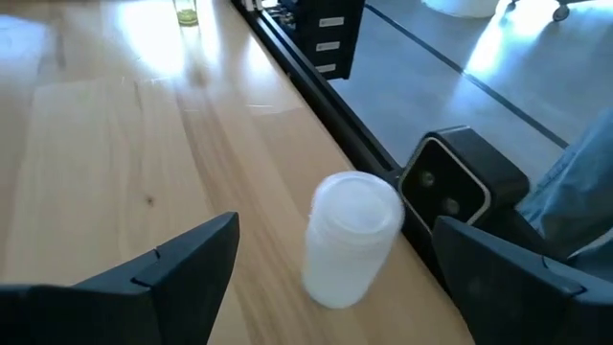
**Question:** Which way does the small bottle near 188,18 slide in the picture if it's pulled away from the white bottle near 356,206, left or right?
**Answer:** left

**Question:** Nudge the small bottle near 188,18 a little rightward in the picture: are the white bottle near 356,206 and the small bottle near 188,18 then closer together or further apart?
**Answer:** closer together

